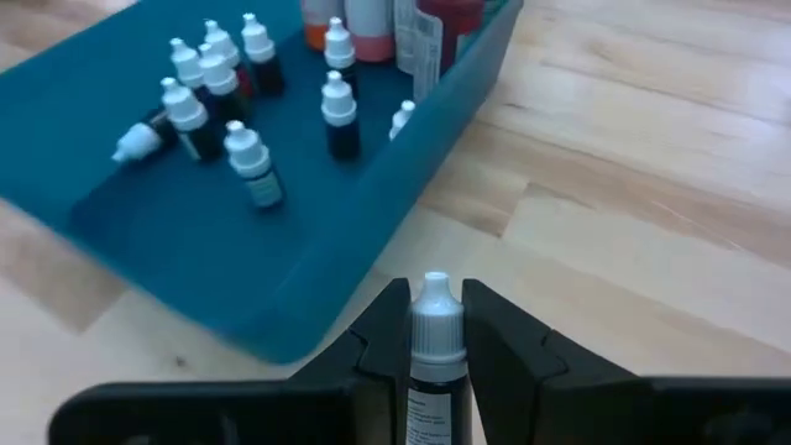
> how wide would u say the small bottle seen at (339, 105) is
0.7 inches
> Looking at this photo, what's the depth of the white cap seen at (339, 48)?
9.4 inches
